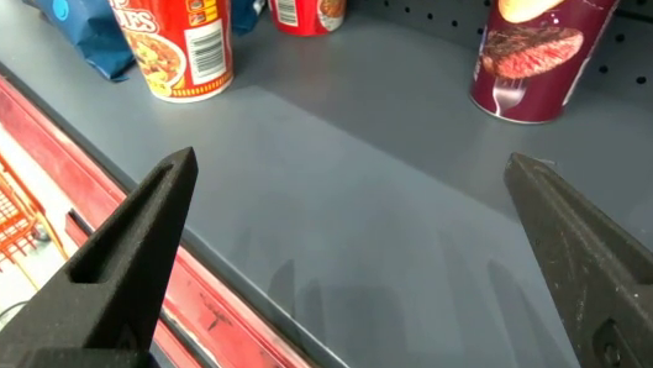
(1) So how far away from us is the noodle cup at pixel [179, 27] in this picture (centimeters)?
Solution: 24.3
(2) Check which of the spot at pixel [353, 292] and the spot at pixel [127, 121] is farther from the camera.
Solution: spot at pixel [127, 121]
